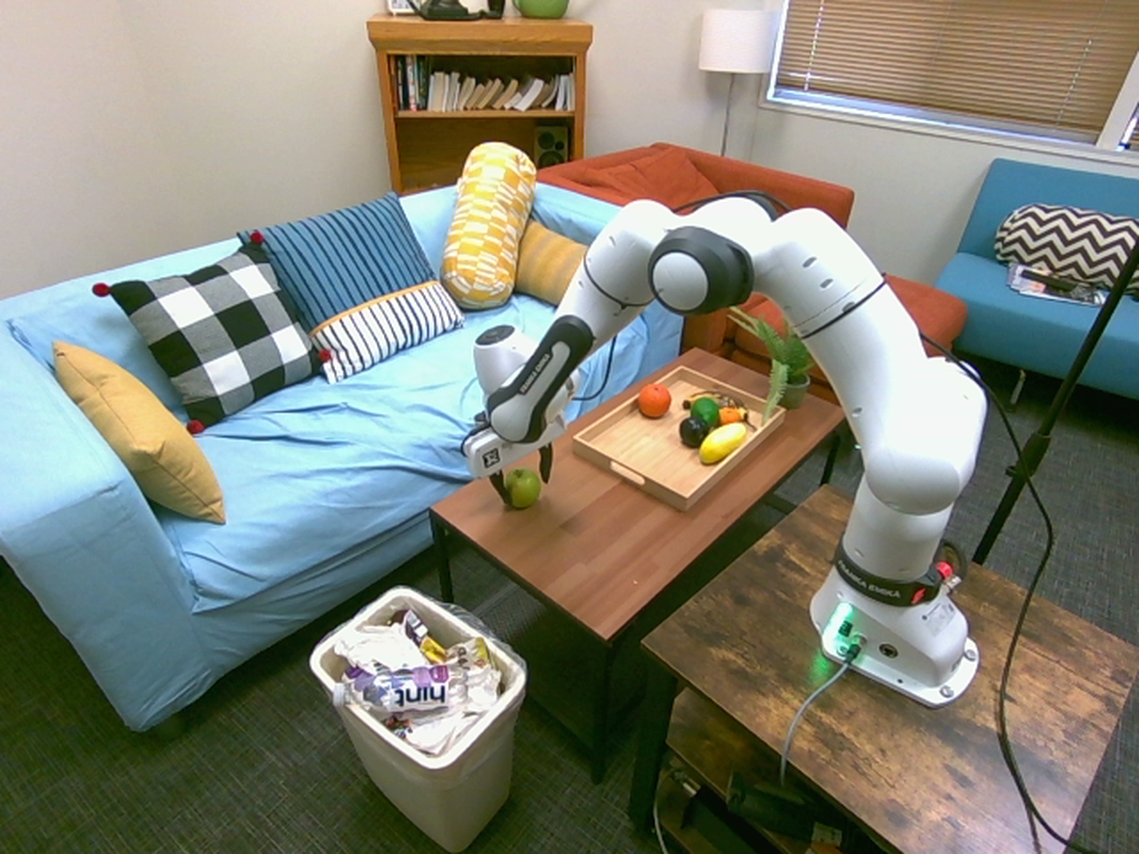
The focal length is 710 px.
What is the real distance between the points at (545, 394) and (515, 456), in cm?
27.6
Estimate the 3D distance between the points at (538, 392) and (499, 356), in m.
0.14
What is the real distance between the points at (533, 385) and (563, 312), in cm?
11.9
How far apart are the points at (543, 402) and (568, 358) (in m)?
0.09
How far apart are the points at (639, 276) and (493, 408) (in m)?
0.31
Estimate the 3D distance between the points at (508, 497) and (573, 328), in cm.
46.3
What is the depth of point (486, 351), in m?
1.14
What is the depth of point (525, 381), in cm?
102.7
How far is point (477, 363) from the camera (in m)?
1.16
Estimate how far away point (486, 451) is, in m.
1.23
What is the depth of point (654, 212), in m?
0.88
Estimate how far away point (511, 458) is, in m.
1.27
